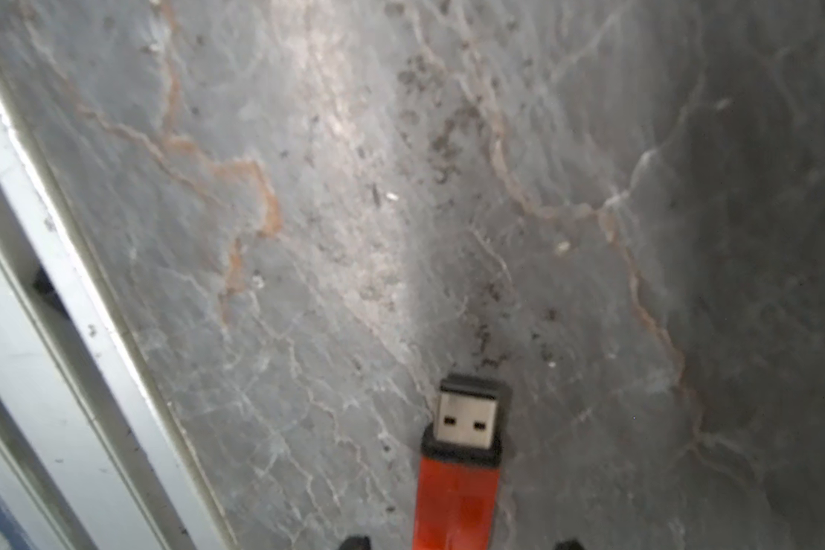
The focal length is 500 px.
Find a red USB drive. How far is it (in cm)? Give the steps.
Position in the image: (459, 502)
Opposite edges: (418, 476), (498, 486)
Size in the image = √((498 - 418)² + (486 - 476)²) = 81 px
Actual size ≈ 1.7 cm
Distance = focal length · actual size / size in the image = 500 · 1.7 / 81 = 10.5 cm
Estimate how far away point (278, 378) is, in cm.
11.0
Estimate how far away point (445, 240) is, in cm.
9.2
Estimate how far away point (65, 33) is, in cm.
8.4
